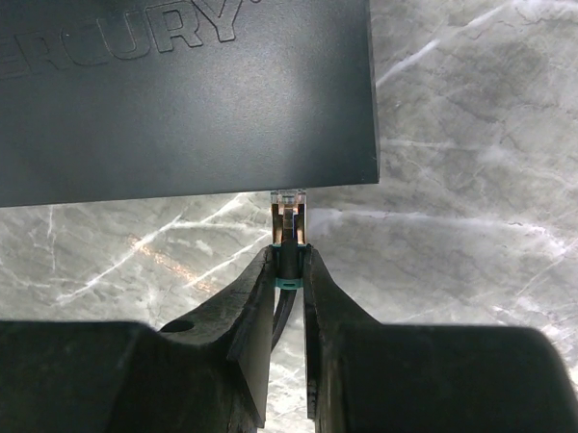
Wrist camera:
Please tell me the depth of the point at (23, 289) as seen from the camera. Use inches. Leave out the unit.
8.7
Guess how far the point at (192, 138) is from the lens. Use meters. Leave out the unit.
0.116
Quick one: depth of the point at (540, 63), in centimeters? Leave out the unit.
10.5
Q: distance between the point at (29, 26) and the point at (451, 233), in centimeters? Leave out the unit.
15.1
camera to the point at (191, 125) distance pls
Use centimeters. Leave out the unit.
11.5
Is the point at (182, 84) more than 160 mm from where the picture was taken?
No
